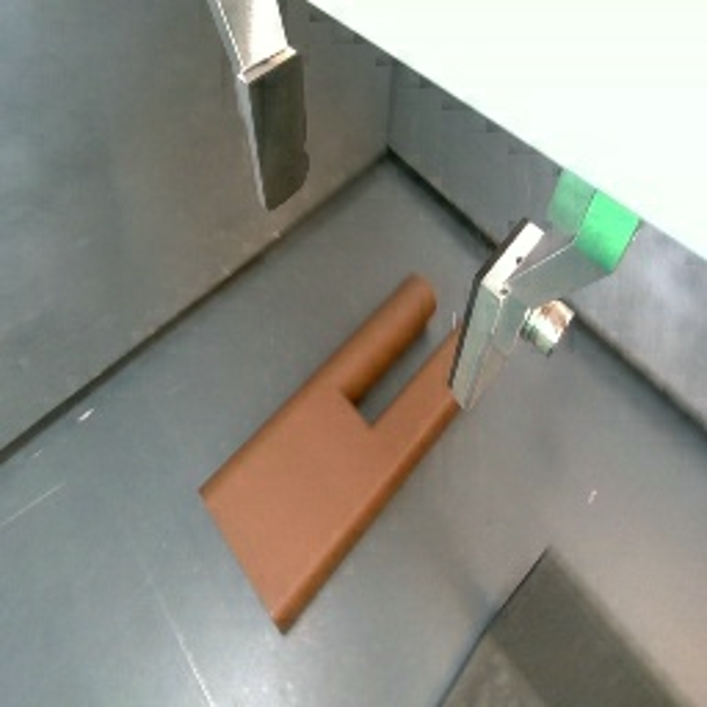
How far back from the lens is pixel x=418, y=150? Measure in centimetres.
31.3
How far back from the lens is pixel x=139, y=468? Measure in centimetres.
22.4
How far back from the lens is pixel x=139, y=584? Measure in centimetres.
20.0
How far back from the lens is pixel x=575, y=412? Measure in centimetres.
24.2
